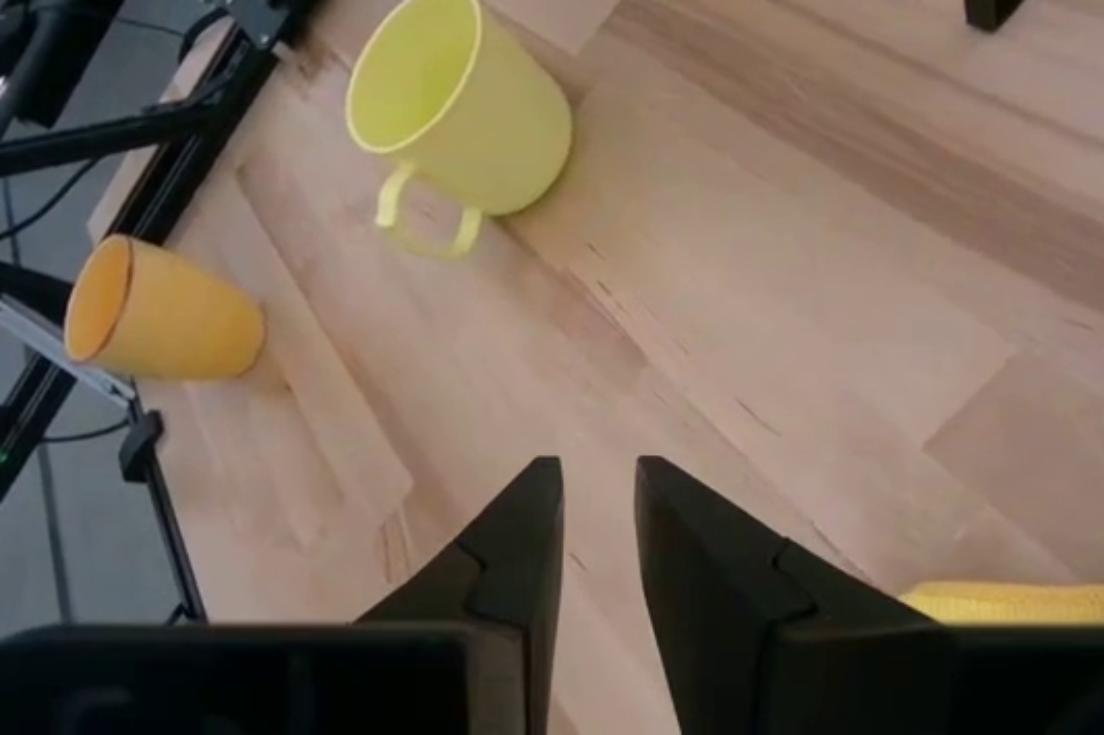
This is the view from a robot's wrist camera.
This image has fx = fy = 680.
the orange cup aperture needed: 82 mm
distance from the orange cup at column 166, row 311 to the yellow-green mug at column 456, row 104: 255 mm
